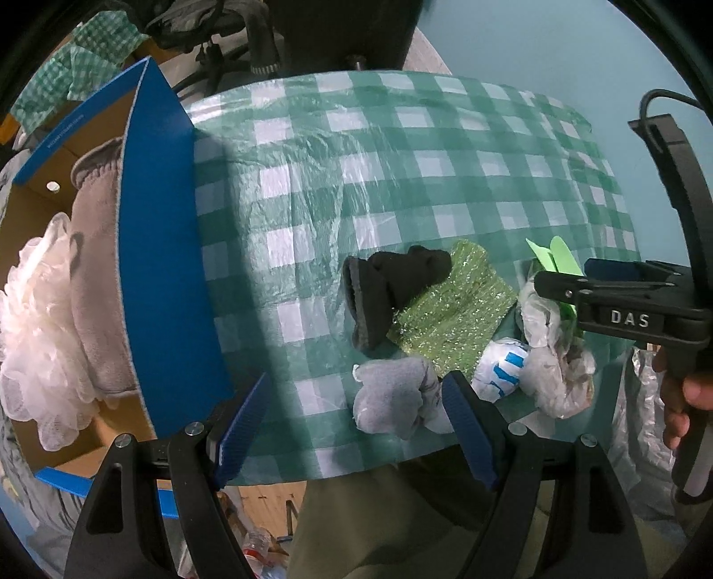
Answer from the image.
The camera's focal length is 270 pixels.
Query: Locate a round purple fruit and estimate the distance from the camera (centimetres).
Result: Not visible
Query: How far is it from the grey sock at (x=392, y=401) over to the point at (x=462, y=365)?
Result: 5.9 cm
